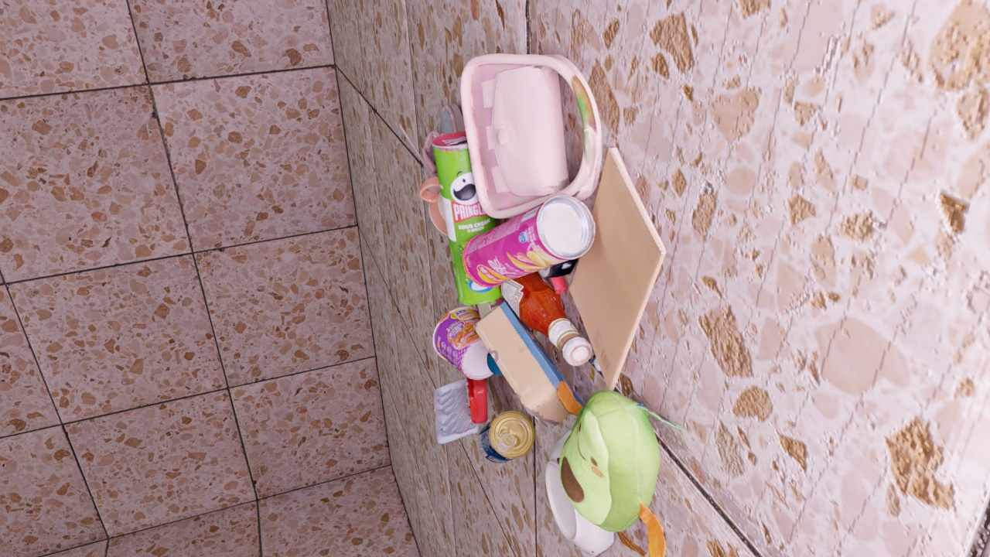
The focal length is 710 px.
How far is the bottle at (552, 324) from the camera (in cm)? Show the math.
Edges: (514, 279), (584, 363)
Actual span across the line of sight ≈ 14.1 cm
Span in the image = sqrt((584 - 514)^2 + (363 - 279)^2) = 109 px
Distance = focal length * actual span / span in the image = 710 * 14.1 / 109 = 91.8 cm
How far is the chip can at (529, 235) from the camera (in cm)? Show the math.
Edges: (463, 264), (593, 219)
Actual span across the line of sight ≈ 16.1 cm
Span in the image = sqrt((593 - 463)^2 + (264 - 219)^2) = 138 px
Distance = focal length * actual span / span in the image = 710 * 16.1 / 138 = 82.8 cm
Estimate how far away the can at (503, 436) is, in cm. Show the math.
Edges: (478, 436), (535, 436)
Actual span across the line of sight ≈ 9.4 cm
Span in the image = 535 - 478 = 57 px
Distance = focal length * actual span / span in the image = 710 * 9.4 / 57 = 117.1 cm
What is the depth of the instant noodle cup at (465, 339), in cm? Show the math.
Edges: (458, 307), (475, 380)
Actual span across the line of sight ≈ 13.1 cm
Span in the image = sqrt((475 - 458)^2 + (380 - 307)^2) = 75 px
Distance = focal length * actual span / span in the image = 710 * 13.1 / 75 = 124.0 cm
